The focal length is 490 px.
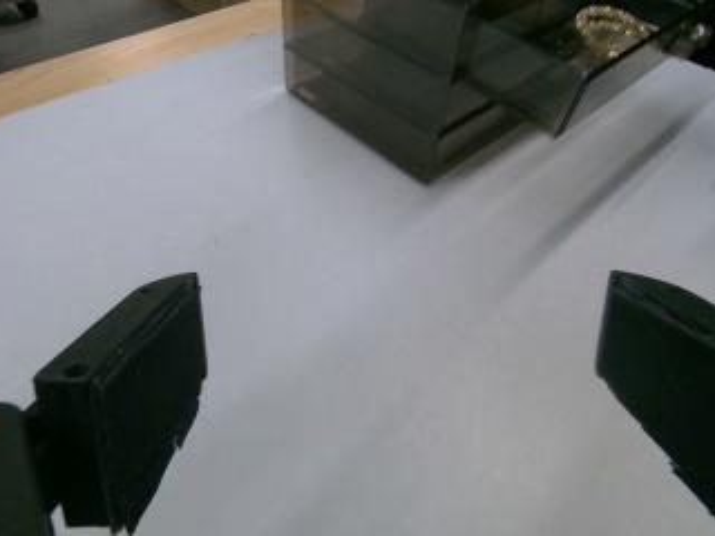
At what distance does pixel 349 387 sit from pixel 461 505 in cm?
6.3

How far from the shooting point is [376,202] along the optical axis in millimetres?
282

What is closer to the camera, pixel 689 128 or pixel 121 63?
pixel 689 128

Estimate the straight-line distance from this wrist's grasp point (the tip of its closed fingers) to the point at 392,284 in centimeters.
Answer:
13.1

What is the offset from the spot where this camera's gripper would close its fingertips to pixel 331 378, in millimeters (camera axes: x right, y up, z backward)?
(-19, -40, -96)

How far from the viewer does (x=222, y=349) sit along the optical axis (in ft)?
0.703

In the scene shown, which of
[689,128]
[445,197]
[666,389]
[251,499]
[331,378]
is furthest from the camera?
[689,128]

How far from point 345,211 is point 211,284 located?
0.086 m

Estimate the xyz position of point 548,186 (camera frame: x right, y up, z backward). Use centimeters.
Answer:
(11.9, 5.1, -30.3)

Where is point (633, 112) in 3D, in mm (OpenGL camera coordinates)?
(207, 117, -366)

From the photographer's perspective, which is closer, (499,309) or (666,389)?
(666,389)

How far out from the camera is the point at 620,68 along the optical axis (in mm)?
216

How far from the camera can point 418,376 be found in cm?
21.3

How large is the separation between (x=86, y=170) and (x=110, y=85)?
0.307 feet

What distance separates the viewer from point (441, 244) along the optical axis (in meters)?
0.265

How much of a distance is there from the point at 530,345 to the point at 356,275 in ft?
0.294

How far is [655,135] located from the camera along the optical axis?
0.349 m

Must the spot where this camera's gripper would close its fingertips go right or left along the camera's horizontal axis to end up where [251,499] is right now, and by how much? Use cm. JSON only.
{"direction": "left", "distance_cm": 4.6}

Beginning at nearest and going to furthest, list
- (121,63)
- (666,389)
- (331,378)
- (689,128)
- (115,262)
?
(666,389) < (331,378) < (115,262) < (689,128) < (121,63)

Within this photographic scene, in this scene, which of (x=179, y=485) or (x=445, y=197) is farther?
(x=445, y=197)

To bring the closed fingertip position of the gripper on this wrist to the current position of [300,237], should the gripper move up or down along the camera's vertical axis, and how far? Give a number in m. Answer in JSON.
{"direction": "up", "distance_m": 0.024}

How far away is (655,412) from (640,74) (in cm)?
23.3

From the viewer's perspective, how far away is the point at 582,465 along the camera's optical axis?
0.636ft

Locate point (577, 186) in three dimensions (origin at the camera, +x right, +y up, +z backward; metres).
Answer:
(0.138, 0.051, -0.305)

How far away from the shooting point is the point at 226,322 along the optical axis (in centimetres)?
22.3

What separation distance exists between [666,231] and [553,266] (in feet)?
0.275

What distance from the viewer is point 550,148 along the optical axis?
0.329m
